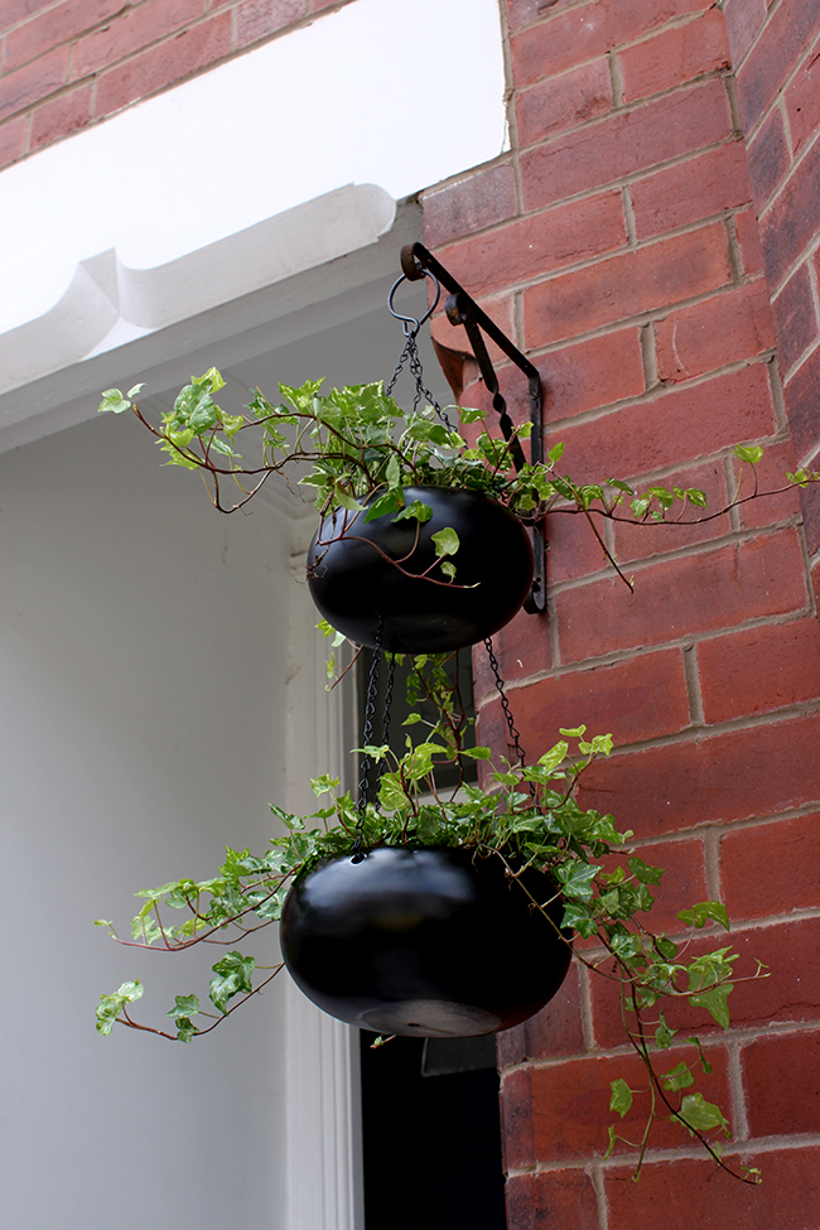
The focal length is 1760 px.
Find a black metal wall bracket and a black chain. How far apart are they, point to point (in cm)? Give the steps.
Black metal wall bracket: pixel (474, 329), depth ≈ 172.9 cm
Black chain: pixel (367, 739), depth ≈ 148.1 cm
Difference across the image ≈ 39.8 cm
Depth difference = 172.9 - 148.1 = 24.8 cm
Straight-line distance = sqrt(difference across the image^2 + depth difference^2) = sqrt(39.8^2 + 24.8^2) = 46.9 cm
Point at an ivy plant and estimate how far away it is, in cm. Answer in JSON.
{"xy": [481, 828], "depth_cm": 143.8}
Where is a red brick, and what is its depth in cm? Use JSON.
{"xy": [684, 598], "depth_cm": 170.7}
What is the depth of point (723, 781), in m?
1.623
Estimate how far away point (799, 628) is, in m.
1.634
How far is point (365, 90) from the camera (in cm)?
210.6
